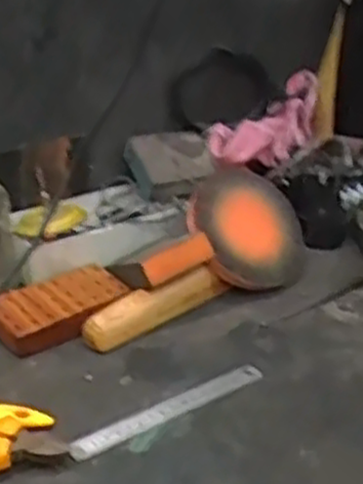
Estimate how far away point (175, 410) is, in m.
0.612
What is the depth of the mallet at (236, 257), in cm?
74.6
